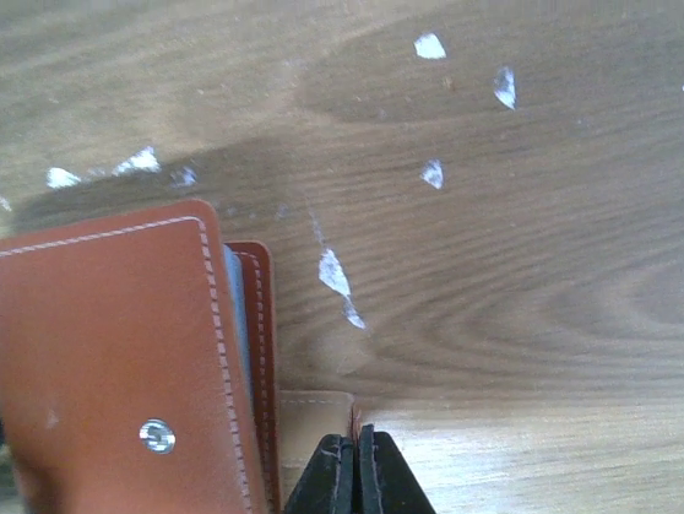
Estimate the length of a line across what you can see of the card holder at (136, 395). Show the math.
Real size ~ 7.2 cm
Edges: (5, 431), (274, 379)
Apparent size = sqrt((274 - 5)**2 + (431 - 379)**2) = 274 px
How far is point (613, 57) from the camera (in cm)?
11.5
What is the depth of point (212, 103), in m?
0.125
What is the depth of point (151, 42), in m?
0.125
